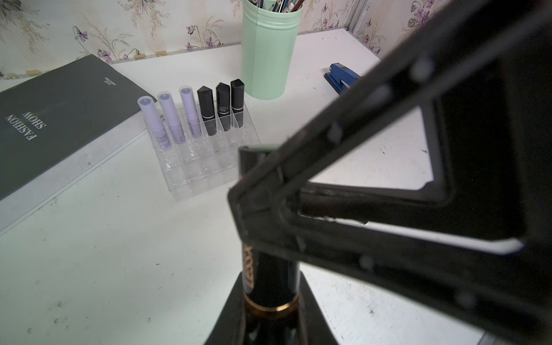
**Which is the far one, the spot at pixel (70,13) or the spot at pixel (113,152)? Tell me briefly.**
It's the spot at pixel (70,13).

**what is distance of the spot at pixel (107,128) to the camera
Use cm. Tell me briefly.**
Around 28.3 cm.

**how far away is the spot at pixel (87,284) from the camera in this shot
Use cm. Tell me briefly.**
Roughly 22.6 cm from the viewpoint.

**Quick one: depth of the spot at pixel (370,43), in cm? Tell me briefly.**
Estimated at 71.2 cm.

**If I'm looking through this camera, how far away is the spot at pixel (307,316), in cm? Tell me briefly.**
Close to 6.1 cm.

